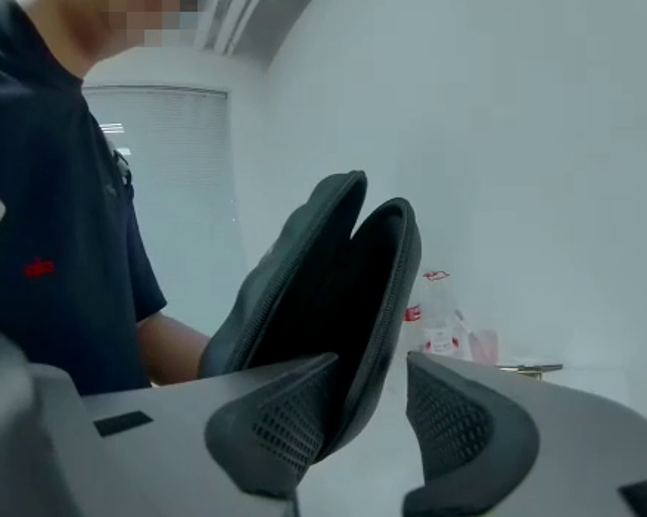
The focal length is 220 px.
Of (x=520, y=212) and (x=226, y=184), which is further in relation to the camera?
(x=226, y=184)

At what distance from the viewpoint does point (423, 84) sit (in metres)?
0.517

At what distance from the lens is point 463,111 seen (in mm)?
442

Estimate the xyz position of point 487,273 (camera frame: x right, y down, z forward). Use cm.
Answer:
(42.6, 4.6, 48.4)

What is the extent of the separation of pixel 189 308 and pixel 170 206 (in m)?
0.634

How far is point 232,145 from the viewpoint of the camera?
1417 millimetres

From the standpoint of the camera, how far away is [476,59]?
0.365 meters

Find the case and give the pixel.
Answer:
(322, 267)

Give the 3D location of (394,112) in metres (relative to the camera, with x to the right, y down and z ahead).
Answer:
(0.222, -0.496, 0.633)

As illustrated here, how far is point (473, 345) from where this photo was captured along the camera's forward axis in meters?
0.509

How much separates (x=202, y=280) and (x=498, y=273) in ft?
4.998

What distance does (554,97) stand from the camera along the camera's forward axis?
0.248 meters

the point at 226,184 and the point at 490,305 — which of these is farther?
the point at 226,184

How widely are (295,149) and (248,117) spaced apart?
0.641 meters

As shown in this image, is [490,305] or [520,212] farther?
[490,305]

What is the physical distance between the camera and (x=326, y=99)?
3.034 feet

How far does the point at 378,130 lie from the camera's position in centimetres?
70.7

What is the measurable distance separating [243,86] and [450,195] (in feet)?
5.806
